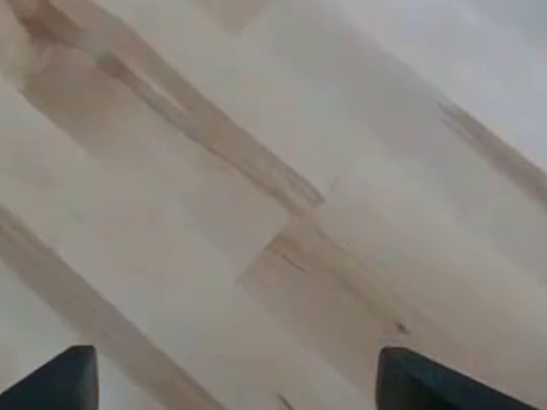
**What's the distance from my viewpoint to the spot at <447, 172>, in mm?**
~318 mm

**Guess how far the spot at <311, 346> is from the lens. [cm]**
~29.2 cm

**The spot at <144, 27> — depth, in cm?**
~32.7 cm

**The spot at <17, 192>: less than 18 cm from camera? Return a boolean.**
False

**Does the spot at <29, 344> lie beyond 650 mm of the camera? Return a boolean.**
False

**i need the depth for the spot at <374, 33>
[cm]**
~33.5 cm

